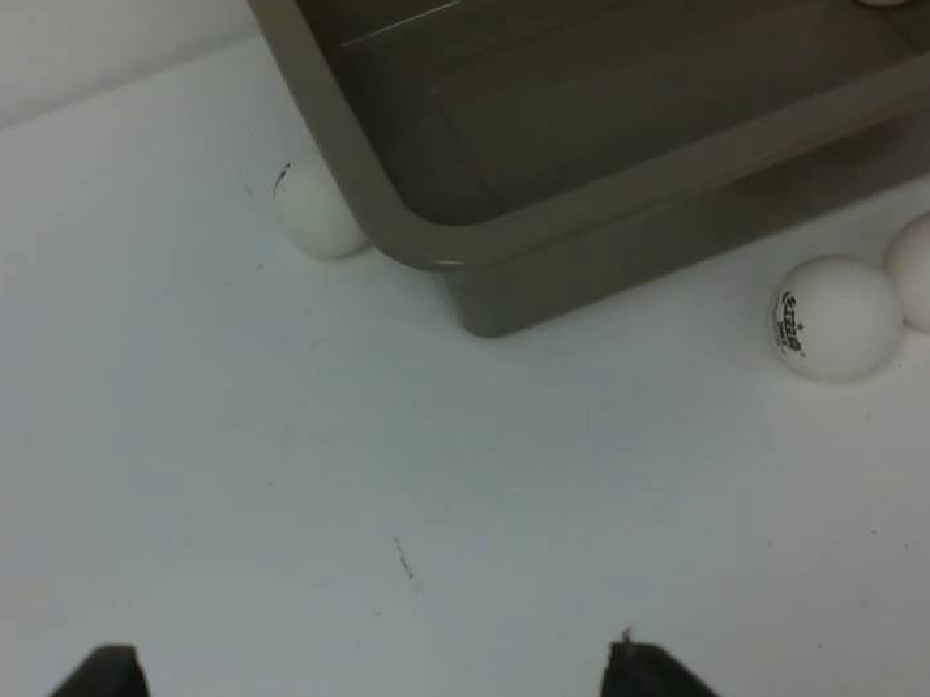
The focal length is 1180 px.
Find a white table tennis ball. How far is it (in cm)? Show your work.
Pixel: (835, 298)
Edge pixels: (836, 255), (836, 381)
Size in the image = 381 - 255 = 126 px
Physical size ≈ 4.0 cm
Depth = focal length · physical size / size in the image = 1180 · 4.0 / 126 = 37.5 cm
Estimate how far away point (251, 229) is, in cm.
46.8
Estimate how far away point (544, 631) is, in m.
0.365
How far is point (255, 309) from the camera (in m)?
0.446
